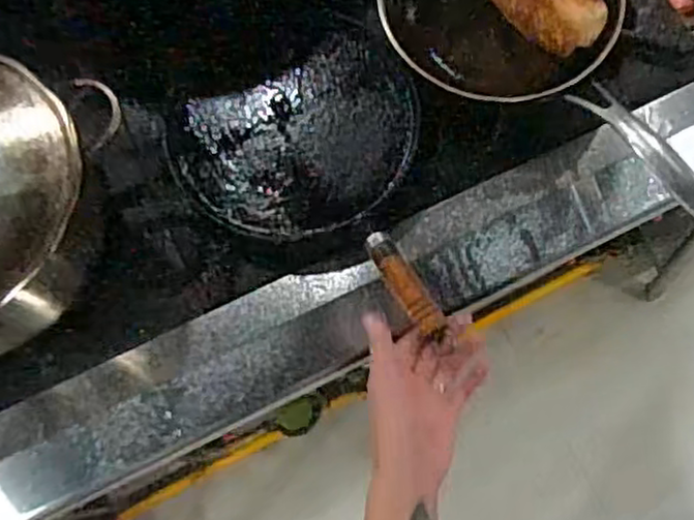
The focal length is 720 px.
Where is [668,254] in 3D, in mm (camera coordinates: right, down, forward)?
(621, -10, 1291)

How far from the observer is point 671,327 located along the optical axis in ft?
4.31

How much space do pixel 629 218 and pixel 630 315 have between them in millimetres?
678

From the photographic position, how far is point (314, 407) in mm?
1385

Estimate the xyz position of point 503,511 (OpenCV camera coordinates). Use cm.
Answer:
(30.1, 48.1, 133.1)

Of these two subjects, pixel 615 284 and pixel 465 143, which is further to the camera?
pixel 615 284

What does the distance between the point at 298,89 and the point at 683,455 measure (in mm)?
1048

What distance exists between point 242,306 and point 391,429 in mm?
219

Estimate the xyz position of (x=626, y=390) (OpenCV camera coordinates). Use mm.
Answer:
(546, 256, 1318)

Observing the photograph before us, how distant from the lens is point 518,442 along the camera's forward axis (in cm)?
134.0

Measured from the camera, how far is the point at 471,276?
709mm

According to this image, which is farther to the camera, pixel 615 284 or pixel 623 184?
pixel 615 284

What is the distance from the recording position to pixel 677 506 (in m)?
1.29

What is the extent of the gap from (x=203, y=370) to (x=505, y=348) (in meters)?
0.78

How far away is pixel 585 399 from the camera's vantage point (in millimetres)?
1319

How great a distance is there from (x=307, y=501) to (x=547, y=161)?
0.91 metres

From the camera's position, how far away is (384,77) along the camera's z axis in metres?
0.76

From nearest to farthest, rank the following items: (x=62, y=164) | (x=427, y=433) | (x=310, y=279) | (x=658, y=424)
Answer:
(x=427, y=433)
(x=62, y=164)
(x=310, y=279)
(x=658, y=424)

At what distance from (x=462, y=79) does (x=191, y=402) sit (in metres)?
0.42

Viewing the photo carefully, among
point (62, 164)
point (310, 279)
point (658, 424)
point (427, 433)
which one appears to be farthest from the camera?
point (658, 424)

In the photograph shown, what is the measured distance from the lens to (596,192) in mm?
713

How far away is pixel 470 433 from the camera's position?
1.35 meters

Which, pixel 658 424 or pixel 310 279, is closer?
pixel 310 279
